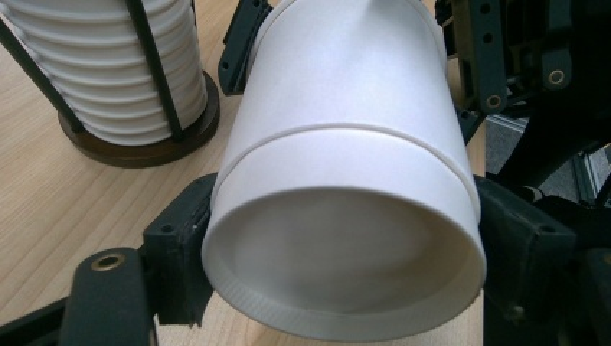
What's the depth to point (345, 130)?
6.2 cm
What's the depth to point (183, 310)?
7.2 cm
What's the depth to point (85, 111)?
18.0 cm
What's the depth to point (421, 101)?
7.1 cm
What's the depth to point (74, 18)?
13.2 cm
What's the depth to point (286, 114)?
6.7 cm
